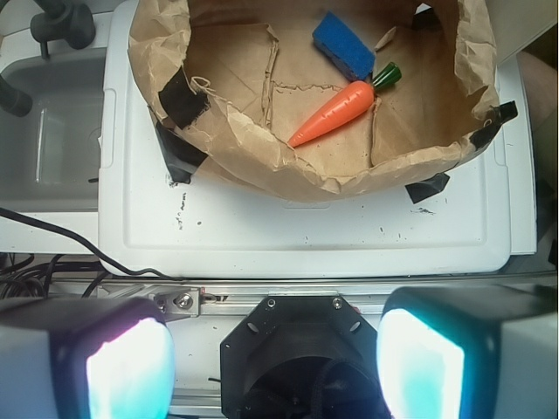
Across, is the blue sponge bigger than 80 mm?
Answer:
nope
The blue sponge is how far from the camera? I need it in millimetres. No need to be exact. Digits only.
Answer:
268
